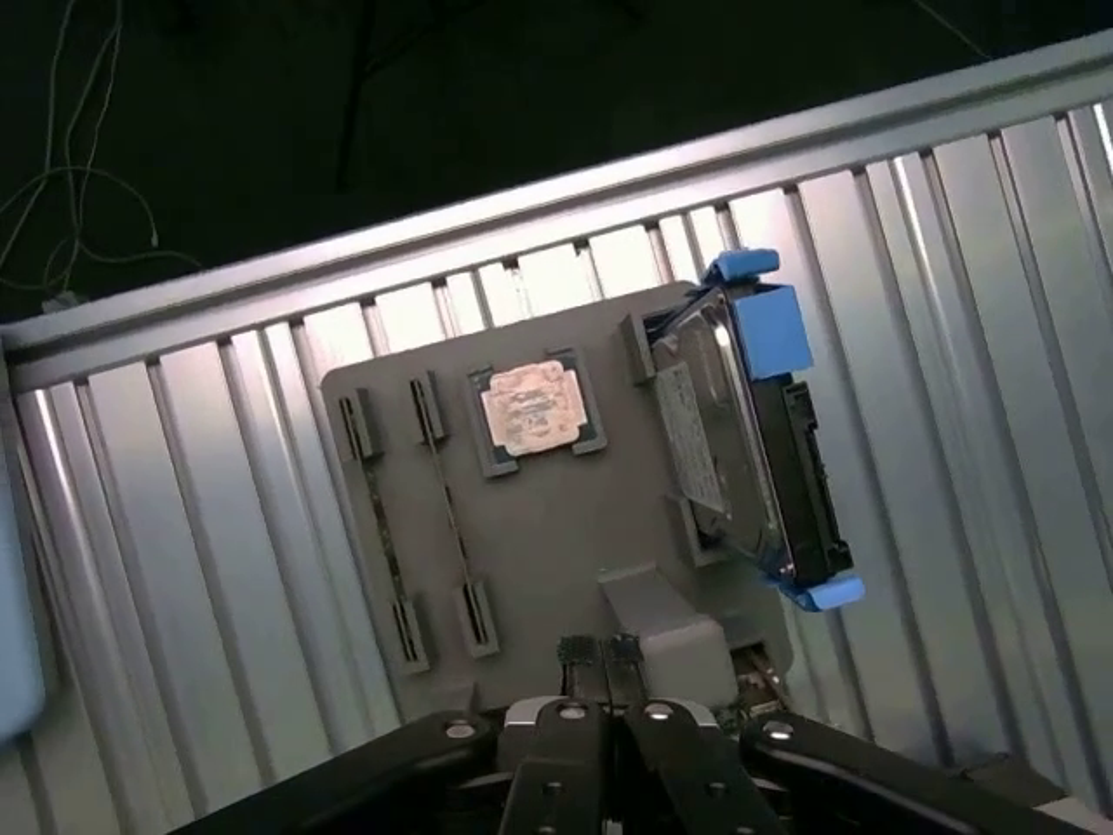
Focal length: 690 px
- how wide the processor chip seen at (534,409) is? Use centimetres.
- 4.8 centimeters.
